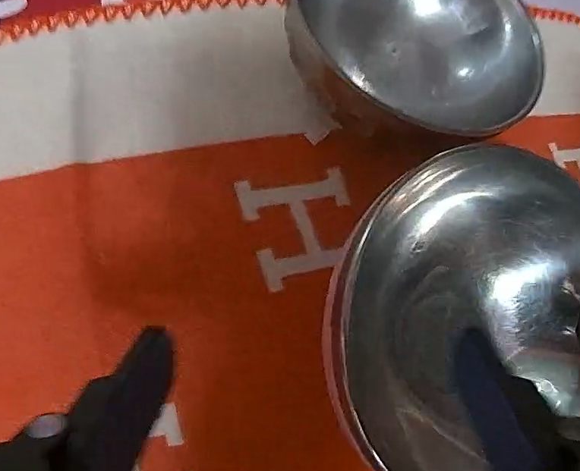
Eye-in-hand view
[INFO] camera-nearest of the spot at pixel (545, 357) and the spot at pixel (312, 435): The spot at pixel (545, 357)
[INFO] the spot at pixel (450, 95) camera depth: 6.8 inches
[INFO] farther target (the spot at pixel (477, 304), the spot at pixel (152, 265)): The spot at pixel (152, 265)
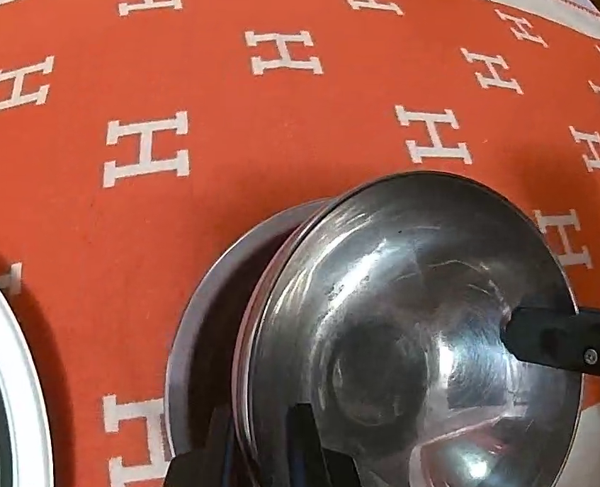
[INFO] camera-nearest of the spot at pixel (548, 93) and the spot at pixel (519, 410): The spot at pixel (519, 410)
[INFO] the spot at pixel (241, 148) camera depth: 9.1 inches
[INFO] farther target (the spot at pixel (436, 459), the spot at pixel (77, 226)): The spot at pixel (77, 226)
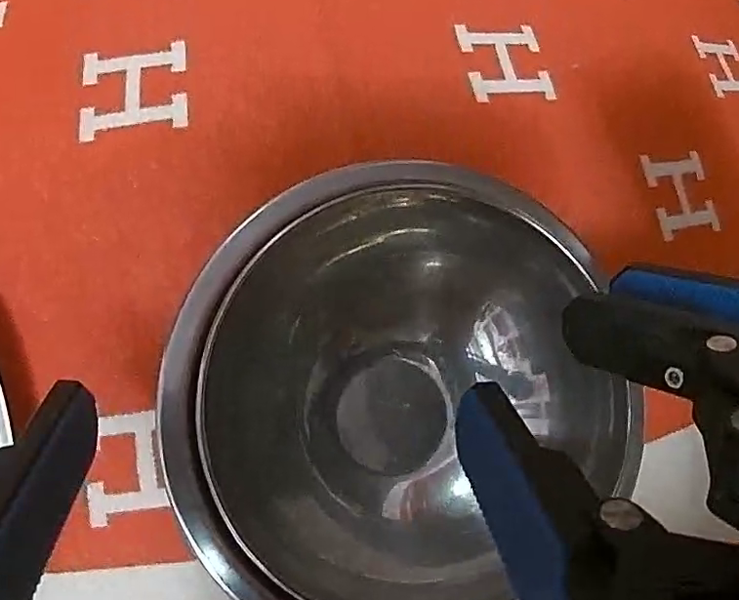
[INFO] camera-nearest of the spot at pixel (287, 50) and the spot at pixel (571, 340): The spot at pixel (571, 340)
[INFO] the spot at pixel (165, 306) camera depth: 8.1 inches
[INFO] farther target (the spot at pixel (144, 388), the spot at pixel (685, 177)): The spot at pixel (685, 177)
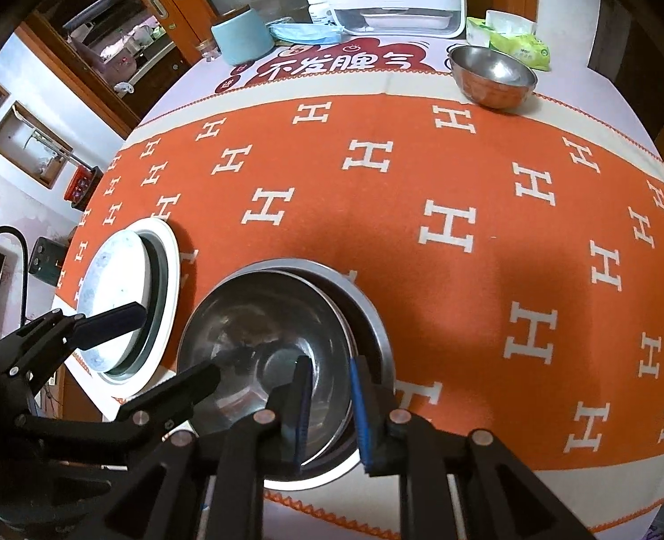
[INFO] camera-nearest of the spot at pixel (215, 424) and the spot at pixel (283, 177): The spot at pixel (215, 424)
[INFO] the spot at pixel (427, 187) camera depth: 9.1 inches
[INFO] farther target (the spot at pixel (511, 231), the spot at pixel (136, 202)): The spot at pixel (136, 202)
